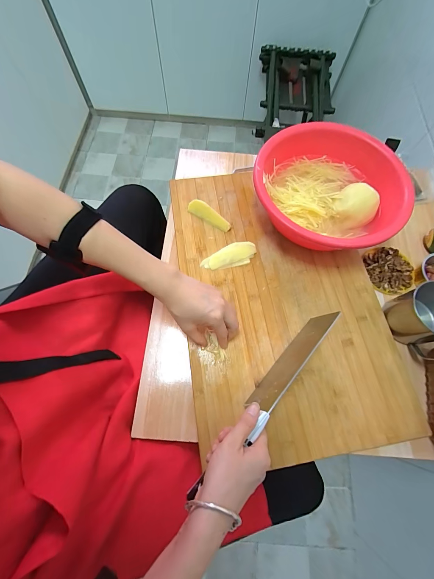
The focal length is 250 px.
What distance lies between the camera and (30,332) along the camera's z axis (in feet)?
1.21

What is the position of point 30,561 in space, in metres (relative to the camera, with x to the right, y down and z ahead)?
(-0.178, 0.261, 0.238)

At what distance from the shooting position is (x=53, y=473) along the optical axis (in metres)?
0.27

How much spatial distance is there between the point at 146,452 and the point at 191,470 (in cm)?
7.2

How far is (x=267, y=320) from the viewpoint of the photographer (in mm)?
425

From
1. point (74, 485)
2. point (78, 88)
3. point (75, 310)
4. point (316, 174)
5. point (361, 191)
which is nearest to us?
point (74, 485)

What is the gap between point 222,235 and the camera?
0.48 metres

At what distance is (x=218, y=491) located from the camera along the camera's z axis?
0.23m

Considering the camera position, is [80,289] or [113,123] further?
[113,123]

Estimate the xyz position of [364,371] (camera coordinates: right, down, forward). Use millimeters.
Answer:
(243, 136, 408)

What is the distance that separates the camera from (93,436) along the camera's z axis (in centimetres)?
32.4

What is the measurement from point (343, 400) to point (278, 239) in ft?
0.98

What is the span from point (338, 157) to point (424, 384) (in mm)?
455

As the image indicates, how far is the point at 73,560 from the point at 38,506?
88 millimetres

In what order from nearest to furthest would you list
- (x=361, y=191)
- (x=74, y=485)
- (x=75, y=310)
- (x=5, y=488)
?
(x=5, y=488) < (x=74, y=485) < (x=75, y=310) < (x=361, y=191)

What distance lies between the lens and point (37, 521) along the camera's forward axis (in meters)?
0.25

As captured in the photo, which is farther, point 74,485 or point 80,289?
point 80,289

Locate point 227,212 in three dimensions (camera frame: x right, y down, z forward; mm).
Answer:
(22, -156, 502)

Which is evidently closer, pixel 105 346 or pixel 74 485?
pixel 74 485

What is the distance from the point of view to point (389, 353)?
42.1 cm

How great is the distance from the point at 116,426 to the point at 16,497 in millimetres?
122

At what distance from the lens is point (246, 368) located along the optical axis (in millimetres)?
398

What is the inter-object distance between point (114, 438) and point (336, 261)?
0.47 m
